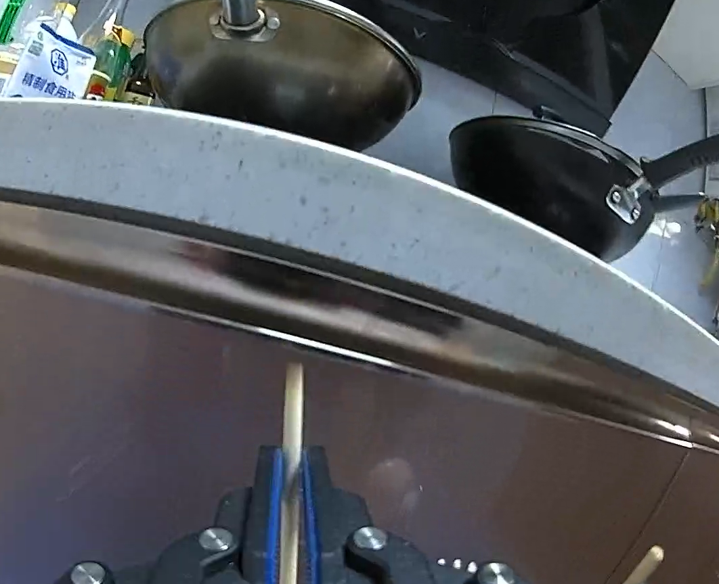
### I want to know how far pixel (567, 287) is from the black wok @ (547, 183). Answer in inches.
12.2 inches

### how much further back is pixel (523, 29) compared to the wooden chopstick @ (293, 405)
Answer in inches.
19.8 inches

### Depth of pixel (522, 174) from the viewer (inches)?
18.0 inches

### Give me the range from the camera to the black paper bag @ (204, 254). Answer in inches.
Not in view

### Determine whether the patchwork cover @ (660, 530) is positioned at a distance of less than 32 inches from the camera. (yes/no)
Not in frame

### What's the depth of the steel wok @ (284, 74) in this frame (inches)?
13.6 inches

